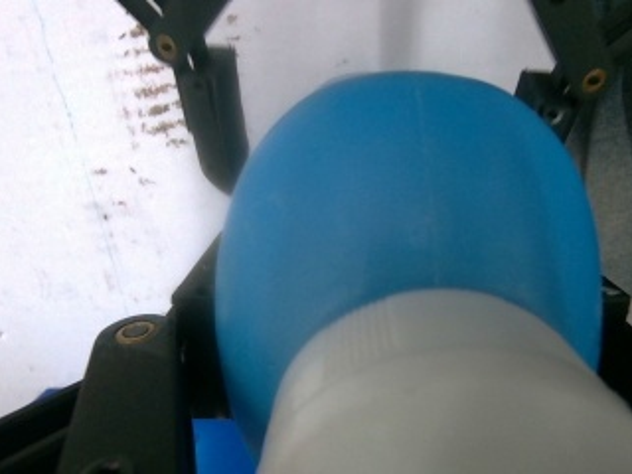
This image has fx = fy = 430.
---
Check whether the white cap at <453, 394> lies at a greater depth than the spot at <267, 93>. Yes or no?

No

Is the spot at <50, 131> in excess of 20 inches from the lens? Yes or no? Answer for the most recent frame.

No

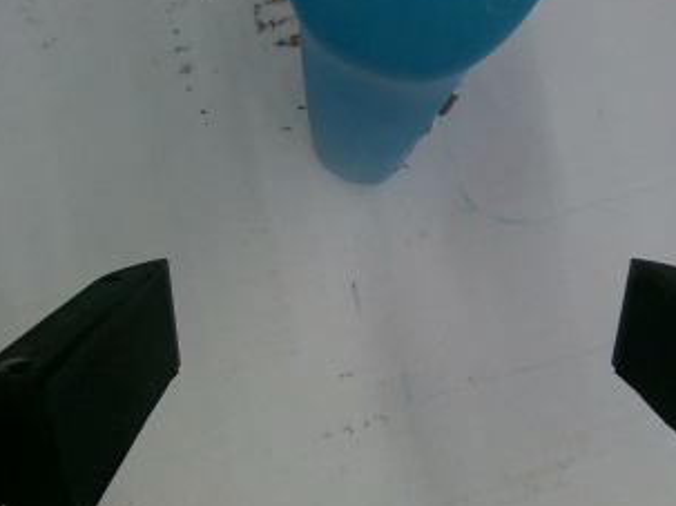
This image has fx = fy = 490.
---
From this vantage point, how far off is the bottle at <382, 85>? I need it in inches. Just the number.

3.7

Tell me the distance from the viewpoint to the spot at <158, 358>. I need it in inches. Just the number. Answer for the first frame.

3.1

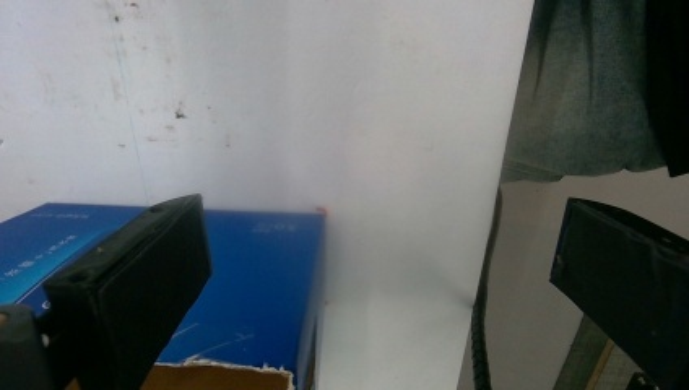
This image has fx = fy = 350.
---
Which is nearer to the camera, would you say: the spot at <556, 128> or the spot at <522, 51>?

spot at <522, 51>

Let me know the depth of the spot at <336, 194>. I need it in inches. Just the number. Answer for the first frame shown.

3.2

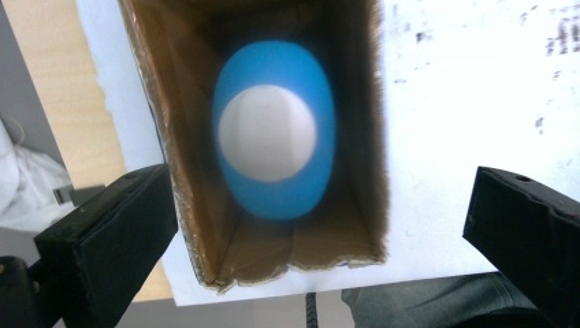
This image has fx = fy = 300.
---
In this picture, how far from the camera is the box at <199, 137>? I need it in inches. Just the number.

6.7

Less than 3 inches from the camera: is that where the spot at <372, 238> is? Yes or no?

No

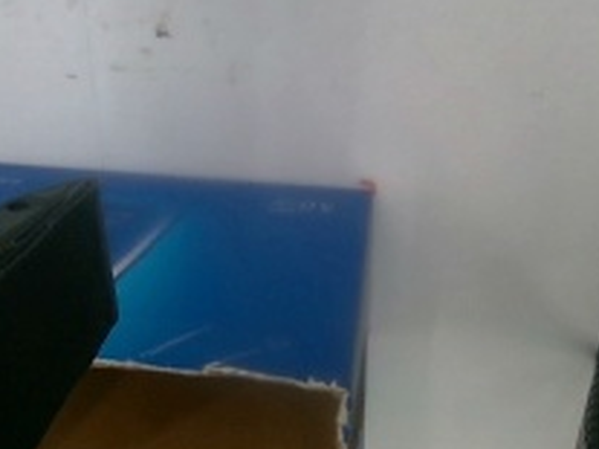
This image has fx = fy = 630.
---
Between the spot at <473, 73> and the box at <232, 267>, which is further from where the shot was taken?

spot at <473, 73>

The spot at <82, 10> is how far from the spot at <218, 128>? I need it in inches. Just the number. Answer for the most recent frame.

3.6

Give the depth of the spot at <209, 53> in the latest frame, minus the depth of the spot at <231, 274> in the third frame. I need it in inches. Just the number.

4.2

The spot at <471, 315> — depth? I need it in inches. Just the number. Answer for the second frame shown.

9.6

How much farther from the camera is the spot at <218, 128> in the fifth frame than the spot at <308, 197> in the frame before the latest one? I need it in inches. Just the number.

8.1

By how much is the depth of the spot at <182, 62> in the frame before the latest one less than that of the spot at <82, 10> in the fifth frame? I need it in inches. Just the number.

6.7

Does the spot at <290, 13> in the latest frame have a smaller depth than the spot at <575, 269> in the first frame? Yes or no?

No

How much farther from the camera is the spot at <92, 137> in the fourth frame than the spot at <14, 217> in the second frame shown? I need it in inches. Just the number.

3.0

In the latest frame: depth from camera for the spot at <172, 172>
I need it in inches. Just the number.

14.3

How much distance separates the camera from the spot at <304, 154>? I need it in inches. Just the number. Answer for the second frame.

9.5

